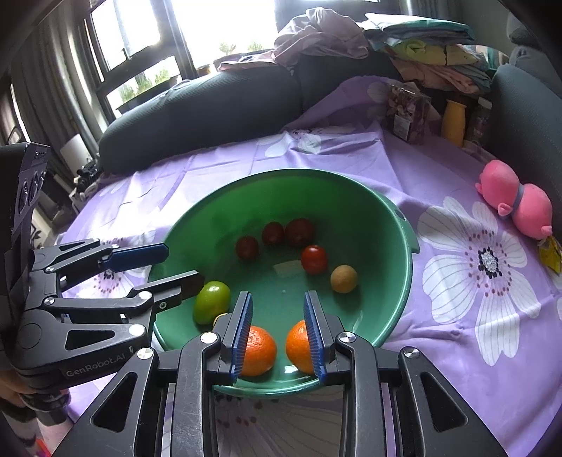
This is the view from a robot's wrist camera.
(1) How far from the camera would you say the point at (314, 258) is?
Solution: That's 20.4 cm.
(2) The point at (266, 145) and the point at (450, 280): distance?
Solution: 42.4 cm or so.
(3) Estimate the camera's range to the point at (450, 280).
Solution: Roughly 18.1 cm from the viewpoint.
